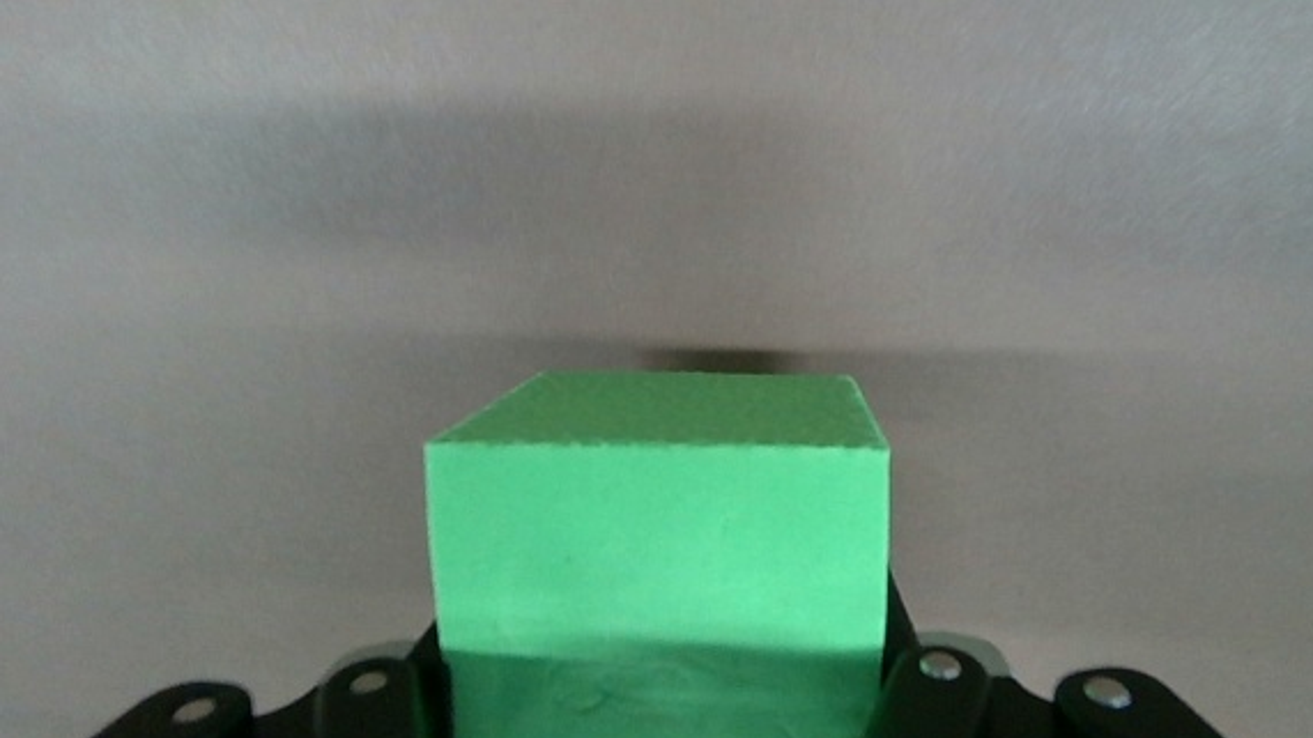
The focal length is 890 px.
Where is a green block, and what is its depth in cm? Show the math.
Location: (661, 543)
Edge pixels: (435, 589), (884, 589)
Span in the image = 884 - 435 = 449 px
Physical span: about 5.7 cm
Depth = focal length * physical span / span in the image = 890 * 5.7 / 449 = 11.3 cm
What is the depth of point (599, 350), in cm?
19.7
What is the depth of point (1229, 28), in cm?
17.6
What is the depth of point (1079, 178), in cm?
18.3
